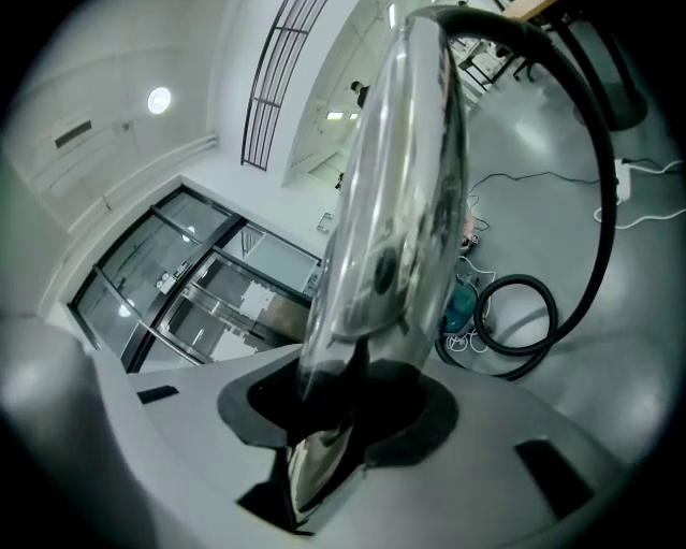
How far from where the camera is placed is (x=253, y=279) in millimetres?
2683

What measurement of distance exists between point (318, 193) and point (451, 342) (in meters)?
4.378

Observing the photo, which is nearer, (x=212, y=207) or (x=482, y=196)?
(x=482, y=196)

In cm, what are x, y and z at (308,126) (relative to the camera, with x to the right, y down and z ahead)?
(-74.6, -328.0, 277.2)

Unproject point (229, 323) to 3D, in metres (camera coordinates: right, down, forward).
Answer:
(-1.763, 0.786, 2.173)

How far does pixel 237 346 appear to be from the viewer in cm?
210.0

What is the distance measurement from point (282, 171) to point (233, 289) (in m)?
2.860

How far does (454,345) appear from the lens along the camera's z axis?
0.786 m

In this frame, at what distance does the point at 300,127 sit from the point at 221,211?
2.499 m

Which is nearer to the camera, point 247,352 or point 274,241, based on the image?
point 247,352

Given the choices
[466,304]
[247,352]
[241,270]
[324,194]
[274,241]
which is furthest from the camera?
[324,194]

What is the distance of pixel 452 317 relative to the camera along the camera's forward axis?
0.692m

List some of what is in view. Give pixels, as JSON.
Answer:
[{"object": "hose", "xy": [601, 183]}]

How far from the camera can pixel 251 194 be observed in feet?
10.086

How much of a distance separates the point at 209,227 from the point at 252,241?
1.014 metres

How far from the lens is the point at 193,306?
198.7 centimetres

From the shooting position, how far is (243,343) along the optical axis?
215.9cm

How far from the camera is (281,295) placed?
2.801 m
